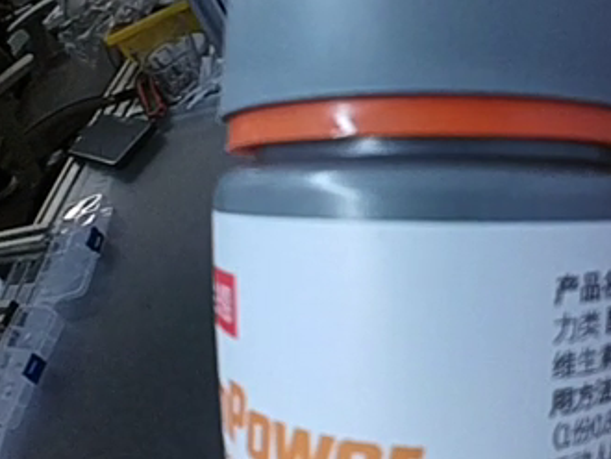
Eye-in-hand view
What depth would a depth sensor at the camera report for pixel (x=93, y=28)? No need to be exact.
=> Around 91 centimetres.
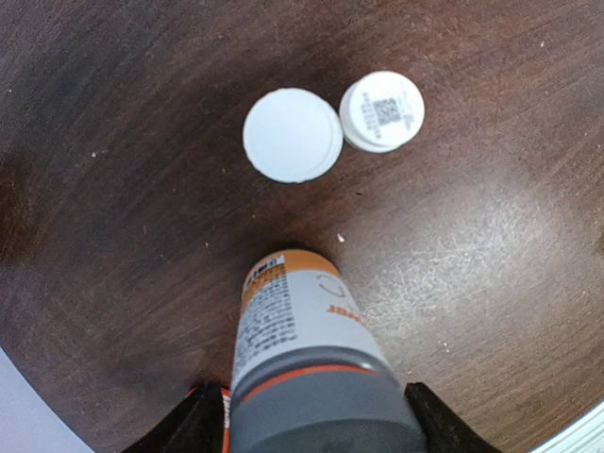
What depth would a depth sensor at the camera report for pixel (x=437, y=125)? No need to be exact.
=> Around 14 centimetres.
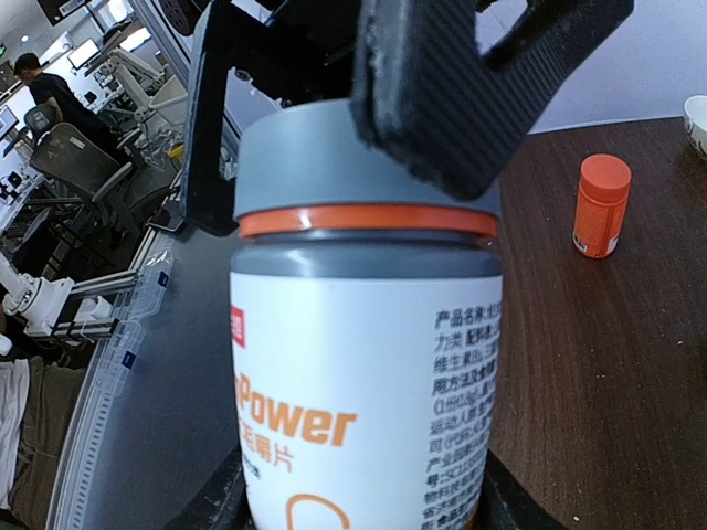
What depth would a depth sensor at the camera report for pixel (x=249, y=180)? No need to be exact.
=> Around 5 centimetres.
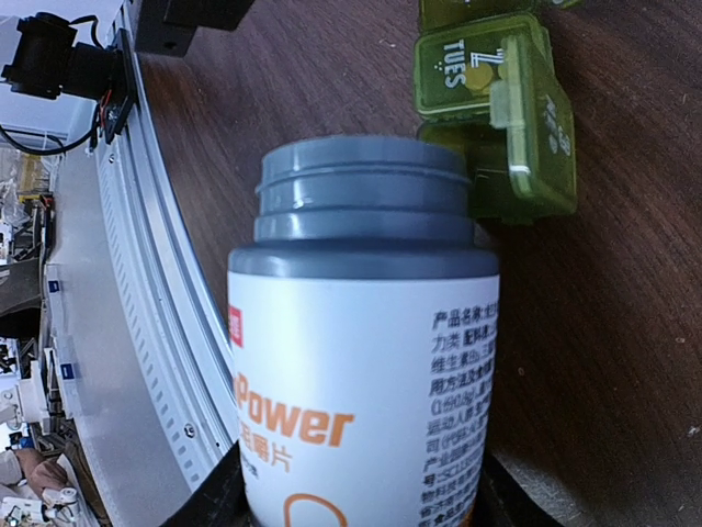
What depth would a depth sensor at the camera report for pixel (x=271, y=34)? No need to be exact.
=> Around 18 centimetres.
